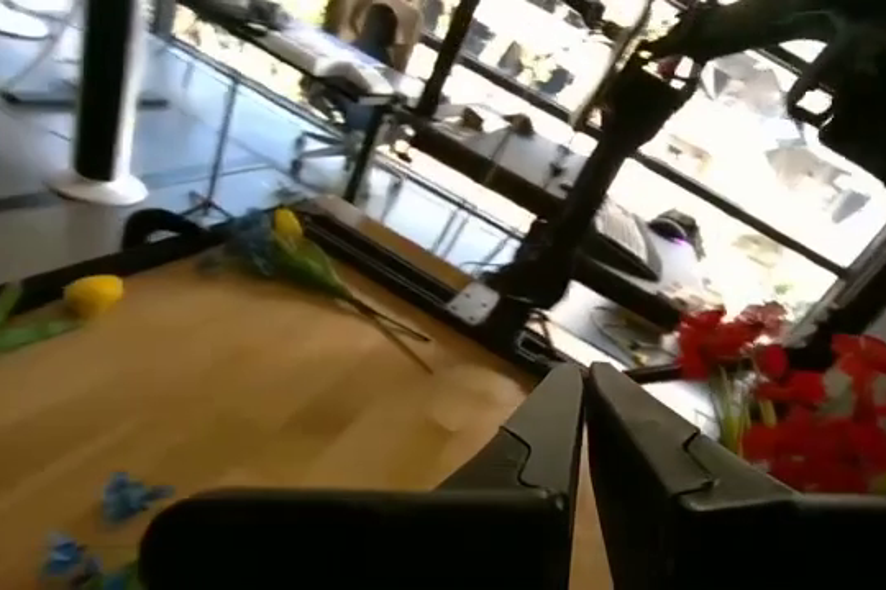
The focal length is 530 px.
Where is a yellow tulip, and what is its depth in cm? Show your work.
Position in the image: (95, 292)
Opposite edges: (93, 276), (93, 317)
Size in the image = 317 - 276 = 41 px
Physical size ≈ 3.8 cm
Depth = focal length × physical size / size in the image = 530 × 3.8 / 41 = 49.1 cm
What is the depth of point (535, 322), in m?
0.85
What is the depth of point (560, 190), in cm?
109.5
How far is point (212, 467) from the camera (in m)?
0.43
